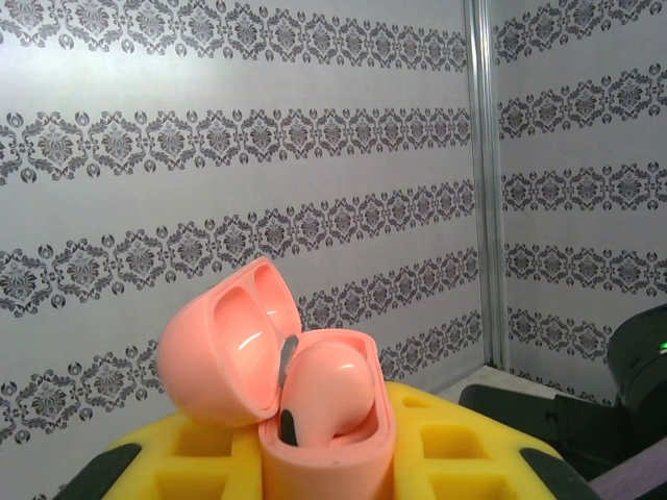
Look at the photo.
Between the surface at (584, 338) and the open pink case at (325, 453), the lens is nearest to the open pink case at (325, 453).
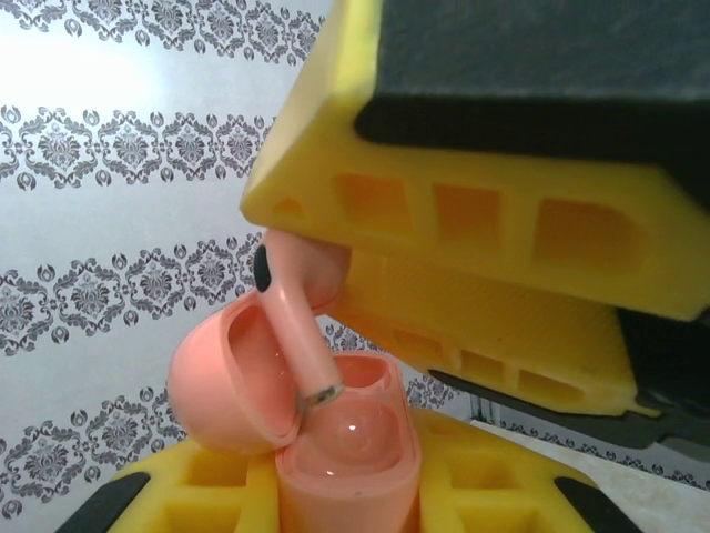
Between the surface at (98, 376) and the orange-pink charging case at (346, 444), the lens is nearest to the orange-pink charging case at (346, 444).
